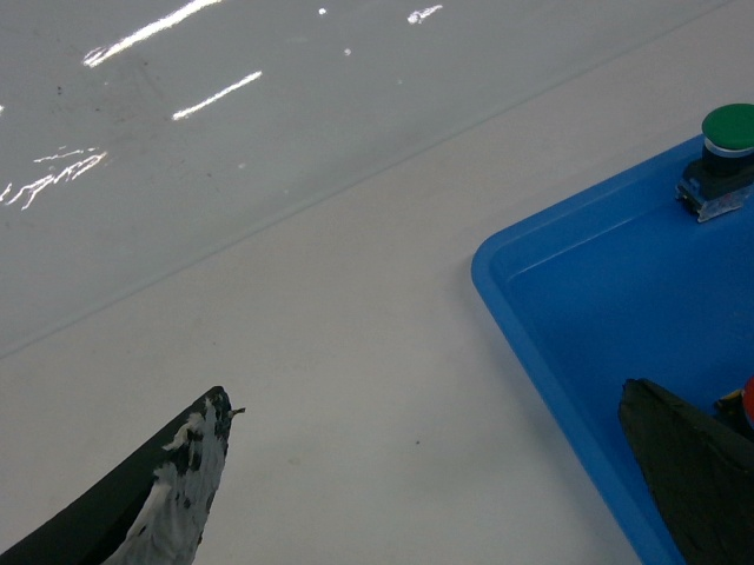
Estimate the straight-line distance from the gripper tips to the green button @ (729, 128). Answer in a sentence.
From the fingertips, the distance to the green button @ (729, 128) comes to 11.8 inches.
